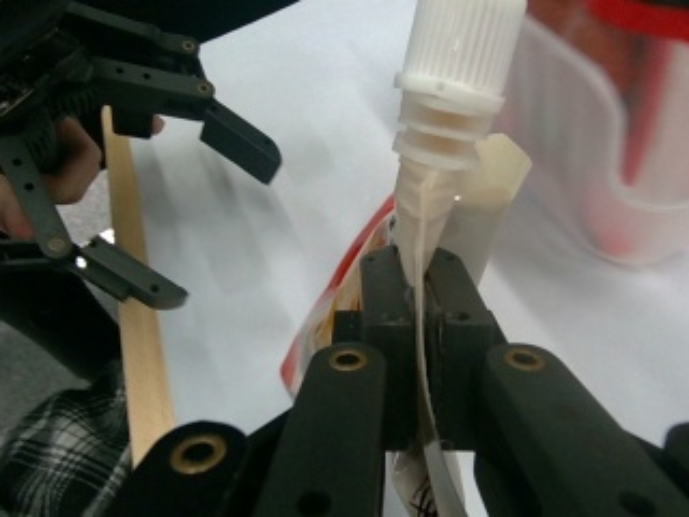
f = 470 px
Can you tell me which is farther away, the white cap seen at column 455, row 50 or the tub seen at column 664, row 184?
tub

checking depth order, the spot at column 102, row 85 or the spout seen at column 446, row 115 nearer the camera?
spout seen at column 446, row 115

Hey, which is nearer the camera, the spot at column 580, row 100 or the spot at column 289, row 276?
spot at column 580, row 100

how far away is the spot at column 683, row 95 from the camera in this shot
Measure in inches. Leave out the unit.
5.2

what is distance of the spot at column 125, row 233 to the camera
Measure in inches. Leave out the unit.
10.9

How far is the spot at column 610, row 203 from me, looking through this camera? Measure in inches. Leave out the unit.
5.7

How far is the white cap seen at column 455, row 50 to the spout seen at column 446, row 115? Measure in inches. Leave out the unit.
0.4

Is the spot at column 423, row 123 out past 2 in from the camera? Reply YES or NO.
YES

